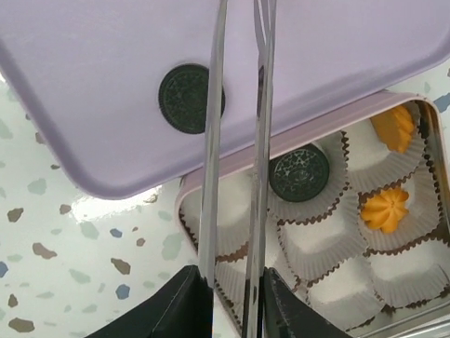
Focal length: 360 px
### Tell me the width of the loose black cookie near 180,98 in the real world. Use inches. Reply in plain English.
The span of the loose black cookie near 180,98 from edge to edge is 1.3 in.

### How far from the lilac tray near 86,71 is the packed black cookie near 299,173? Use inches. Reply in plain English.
The Euclidean distance from the packed black cookie near 299,173 to the lilac tray near 86,71 measures 6.5 in.

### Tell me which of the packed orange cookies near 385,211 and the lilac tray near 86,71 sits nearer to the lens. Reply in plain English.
From the camera's viewpoint, the closer of the packed orange cookies near 385,211 and the lilac tray near 86,71 is the lilac tray.

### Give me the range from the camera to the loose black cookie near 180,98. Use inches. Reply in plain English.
The loose black cookie near 180,98 sits 9.6 in from the camera.

